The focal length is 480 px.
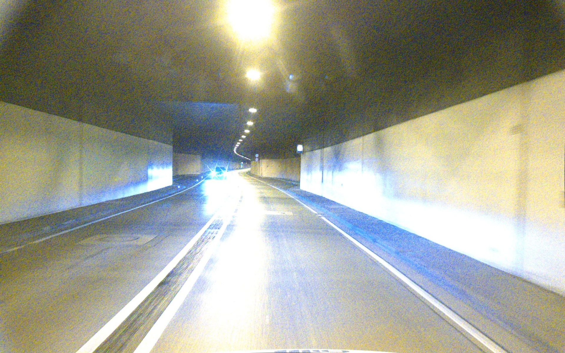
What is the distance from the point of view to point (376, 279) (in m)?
6.82

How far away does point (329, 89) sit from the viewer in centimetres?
2120

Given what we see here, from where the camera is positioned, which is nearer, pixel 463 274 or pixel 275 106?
pixel 463 274

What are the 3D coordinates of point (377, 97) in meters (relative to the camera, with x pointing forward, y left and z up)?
(14.88, -2.84, 2.28)

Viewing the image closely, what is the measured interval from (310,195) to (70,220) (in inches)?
603

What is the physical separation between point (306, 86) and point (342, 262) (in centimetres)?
1602

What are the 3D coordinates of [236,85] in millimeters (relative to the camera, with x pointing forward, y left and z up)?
(19771, 2124, 3497)

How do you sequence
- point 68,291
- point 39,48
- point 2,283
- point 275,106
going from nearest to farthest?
point 68,291, point 2,283, point 39,48, point 275,106

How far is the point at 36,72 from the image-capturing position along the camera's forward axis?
12.5 m

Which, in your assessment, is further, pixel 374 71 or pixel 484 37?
pixel 374 71

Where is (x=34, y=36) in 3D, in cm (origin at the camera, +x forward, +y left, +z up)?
(1232, 655, 338)

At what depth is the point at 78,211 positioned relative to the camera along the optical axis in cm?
1411

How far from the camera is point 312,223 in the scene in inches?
540

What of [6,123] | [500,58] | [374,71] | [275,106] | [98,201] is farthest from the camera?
[275,106]

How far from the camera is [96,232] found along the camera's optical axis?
35.8 ft

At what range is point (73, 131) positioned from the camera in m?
15.1

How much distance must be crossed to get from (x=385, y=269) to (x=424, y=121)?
180 inches

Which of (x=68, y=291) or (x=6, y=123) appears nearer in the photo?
(x=68, y=291)

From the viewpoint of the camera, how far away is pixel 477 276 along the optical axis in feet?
21.1

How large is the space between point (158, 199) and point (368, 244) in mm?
13792

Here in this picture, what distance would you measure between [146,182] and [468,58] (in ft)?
66.0

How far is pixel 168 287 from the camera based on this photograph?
6079 mm

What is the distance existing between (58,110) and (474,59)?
11.5 meters
